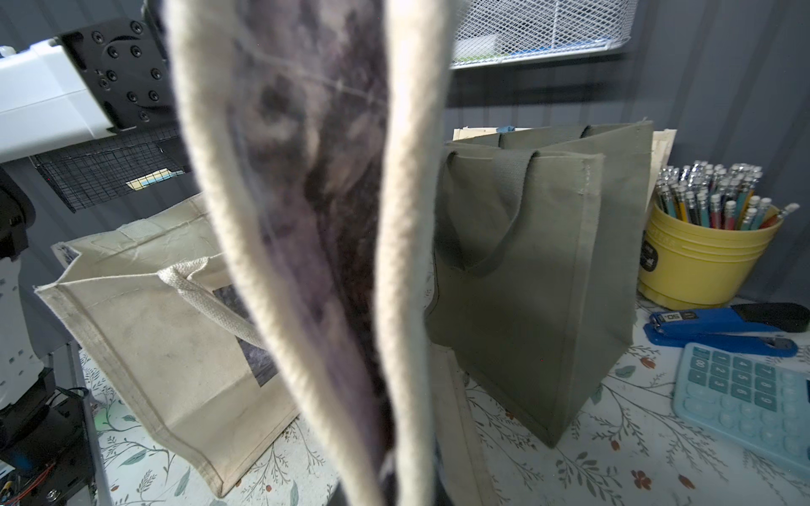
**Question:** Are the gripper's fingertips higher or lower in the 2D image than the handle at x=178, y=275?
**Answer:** The gripper's fingertips are lower in the 2D image.

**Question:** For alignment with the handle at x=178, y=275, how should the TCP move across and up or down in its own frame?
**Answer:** The in-plane displacement from the gripper axis to the handle at x=178, y=275 amounts to 17.2 cm to the left and 3.1 cm down.

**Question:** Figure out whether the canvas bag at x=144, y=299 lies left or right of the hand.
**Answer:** Left for the canvas bag at x=144, y=299.

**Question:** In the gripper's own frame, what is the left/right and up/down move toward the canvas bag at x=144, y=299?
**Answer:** Go 21.6 cm to the left and 5.8 cm down.

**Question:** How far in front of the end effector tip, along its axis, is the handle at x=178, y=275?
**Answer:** The handle at x=178, y=275 is 12.9 cm ahead.

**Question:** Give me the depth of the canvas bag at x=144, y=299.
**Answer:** Looks like 24.4 cm.

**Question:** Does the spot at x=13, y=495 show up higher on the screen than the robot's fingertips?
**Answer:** No.

